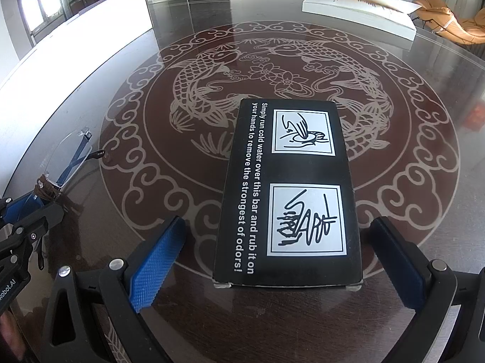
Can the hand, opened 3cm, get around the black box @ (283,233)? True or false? false
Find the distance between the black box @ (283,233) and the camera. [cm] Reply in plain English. Somewhere near 8.7cm.
